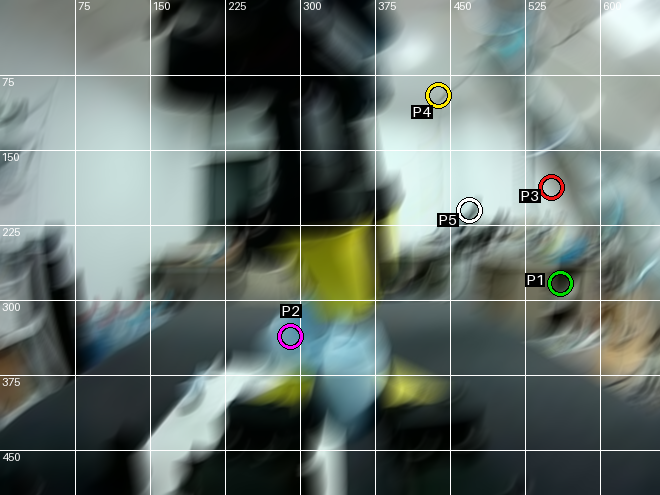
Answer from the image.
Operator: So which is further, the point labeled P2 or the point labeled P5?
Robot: Looks like the point labeled P5.
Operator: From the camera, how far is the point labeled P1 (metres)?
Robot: It's 1.61m away.
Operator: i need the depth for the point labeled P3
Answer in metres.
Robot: I'd say 2.54m.
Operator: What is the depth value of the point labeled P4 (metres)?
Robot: Roughly 2.65m.
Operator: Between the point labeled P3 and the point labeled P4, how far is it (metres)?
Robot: Around 1.69m.
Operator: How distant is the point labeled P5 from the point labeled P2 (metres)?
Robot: Roughly 2.22m.
